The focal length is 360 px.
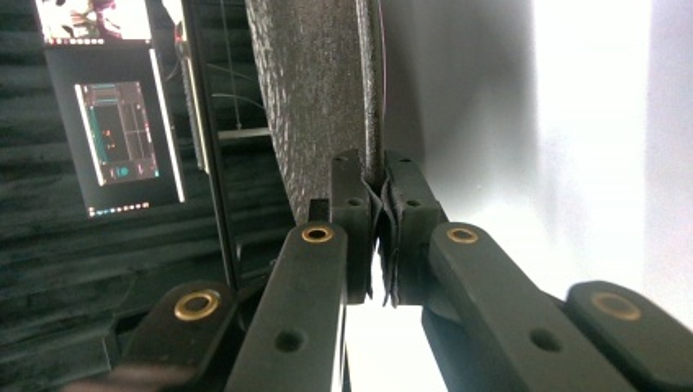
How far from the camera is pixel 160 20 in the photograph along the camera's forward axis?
134.8 cm

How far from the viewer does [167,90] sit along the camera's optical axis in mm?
1425

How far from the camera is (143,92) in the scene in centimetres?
138.2

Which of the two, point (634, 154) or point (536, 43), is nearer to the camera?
point (634, 154)

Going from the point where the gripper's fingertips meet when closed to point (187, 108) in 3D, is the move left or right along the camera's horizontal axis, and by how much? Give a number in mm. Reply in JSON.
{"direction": "left", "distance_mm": 664}

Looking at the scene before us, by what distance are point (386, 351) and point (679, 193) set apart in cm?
23.9

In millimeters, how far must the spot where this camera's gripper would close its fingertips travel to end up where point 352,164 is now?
17

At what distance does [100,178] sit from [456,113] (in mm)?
1593

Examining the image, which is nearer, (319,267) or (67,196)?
(319,267)

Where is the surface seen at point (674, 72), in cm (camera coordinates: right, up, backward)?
(8.6, 3.2, -9.2)

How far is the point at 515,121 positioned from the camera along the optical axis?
0.467ft

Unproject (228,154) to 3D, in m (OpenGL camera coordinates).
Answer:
(-0.548, 0.194, -1.636)

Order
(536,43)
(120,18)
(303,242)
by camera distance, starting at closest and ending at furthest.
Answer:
(303,242)
(536,43)
(120,18)

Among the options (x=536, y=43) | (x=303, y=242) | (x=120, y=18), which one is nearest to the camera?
(x=303, y=242)

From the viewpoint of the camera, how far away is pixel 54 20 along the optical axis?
1.260 metres

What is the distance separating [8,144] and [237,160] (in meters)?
0.990

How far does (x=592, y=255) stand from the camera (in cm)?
12.0

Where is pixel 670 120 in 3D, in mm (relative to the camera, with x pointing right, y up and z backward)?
(87, 21, -95)

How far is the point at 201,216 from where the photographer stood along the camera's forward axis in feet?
5.930

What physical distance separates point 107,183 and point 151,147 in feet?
0.723

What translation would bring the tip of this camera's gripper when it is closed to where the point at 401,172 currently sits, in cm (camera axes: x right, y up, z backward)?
(1.2, 0.3, -0.4)

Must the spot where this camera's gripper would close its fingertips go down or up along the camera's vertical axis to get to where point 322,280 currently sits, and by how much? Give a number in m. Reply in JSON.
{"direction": "down", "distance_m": 0.021}

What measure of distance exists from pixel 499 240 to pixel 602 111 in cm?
6.8

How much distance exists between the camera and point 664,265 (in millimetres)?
101

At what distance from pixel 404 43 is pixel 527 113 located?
9.5 centimetres

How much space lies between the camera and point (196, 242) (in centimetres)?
182.6

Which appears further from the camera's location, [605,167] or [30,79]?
[30,79]
